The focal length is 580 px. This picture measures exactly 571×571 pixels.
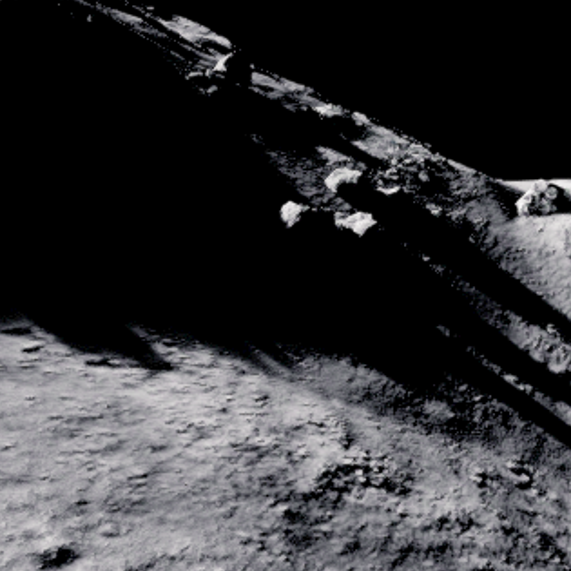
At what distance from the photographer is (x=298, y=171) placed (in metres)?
41.9

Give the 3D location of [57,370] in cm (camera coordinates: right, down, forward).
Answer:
(-641, 237, 1571)

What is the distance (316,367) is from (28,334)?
12.1 meters

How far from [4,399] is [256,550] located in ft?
22.6

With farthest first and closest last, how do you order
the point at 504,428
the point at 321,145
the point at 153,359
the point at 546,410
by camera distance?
the point at 321,145
the point at 546,410
the point at 504,428
the point at 153,359

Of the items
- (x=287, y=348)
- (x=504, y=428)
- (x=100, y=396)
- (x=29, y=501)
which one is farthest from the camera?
(x=504, y=428)

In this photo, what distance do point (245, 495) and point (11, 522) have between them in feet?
18.7

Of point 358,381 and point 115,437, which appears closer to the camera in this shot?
point 115,437

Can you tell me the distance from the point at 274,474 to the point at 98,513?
552 centimetres

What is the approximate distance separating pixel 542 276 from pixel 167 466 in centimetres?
3445

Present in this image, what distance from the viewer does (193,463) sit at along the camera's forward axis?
1476 cm

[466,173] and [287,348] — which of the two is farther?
[466,173]

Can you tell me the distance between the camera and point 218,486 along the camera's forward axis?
47.1ft

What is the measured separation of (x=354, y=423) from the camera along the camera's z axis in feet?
71.6

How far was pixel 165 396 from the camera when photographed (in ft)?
56.1

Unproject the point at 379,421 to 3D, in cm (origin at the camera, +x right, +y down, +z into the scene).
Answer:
(353, 527, 2322)

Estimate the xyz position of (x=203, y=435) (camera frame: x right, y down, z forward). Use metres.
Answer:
(-2.34, 4.16, 16.10)

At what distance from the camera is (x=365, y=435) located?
21232 millimetres

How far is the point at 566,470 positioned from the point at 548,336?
11.1 meters

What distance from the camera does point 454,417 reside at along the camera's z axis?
27.1 metres

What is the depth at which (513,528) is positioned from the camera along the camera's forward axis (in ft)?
67.3

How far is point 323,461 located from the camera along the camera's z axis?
1798 cm

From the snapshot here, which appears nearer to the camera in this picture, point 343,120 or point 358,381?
point 358,381
